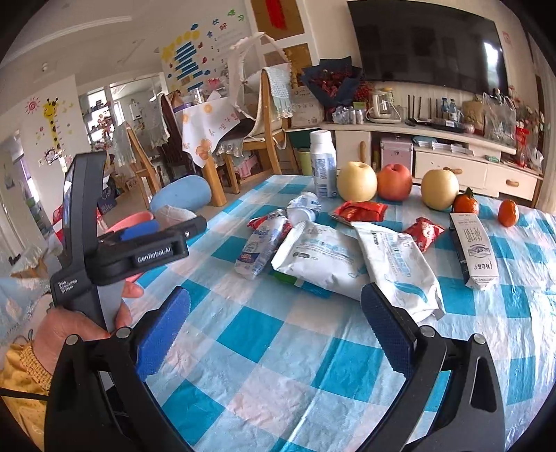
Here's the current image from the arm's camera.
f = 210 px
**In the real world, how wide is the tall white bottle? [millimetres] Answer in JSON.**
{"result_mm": 48}

